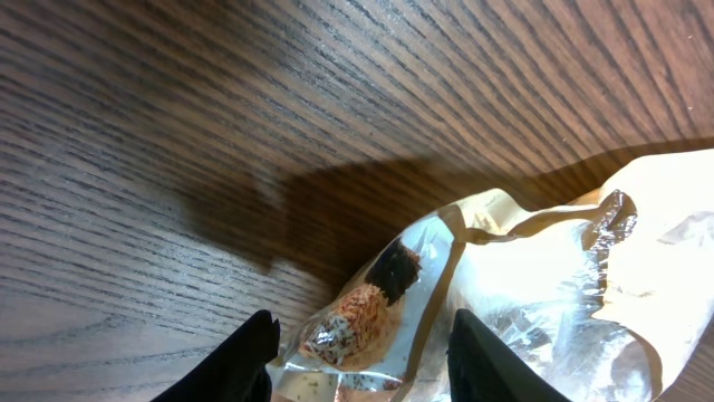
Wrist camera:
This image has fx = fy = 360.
the depth at pixel (283, 118)? Say it as you would aloud.
Eighty-seven millimetres
Give me the depth of pixel (350, 226). Say it as you would aloud.
One hundred six millimetres
Compare pixel (501, 207) with pixel (184, 200): which one is closer to the camera?
Pixel (184, 200)
What distance is pixel (336, 38) from the camera at? Say it as you would aloud.
Eighty-one millimetres
What's the depth of pixel (11, 226) in this frame? Say it as you would aloud.
Eighty-two millimetres
In the actual world, pixel (351, 114) is how far from pixel (184, 200)? Say it as you would aloud.
Forty-seven millimetres
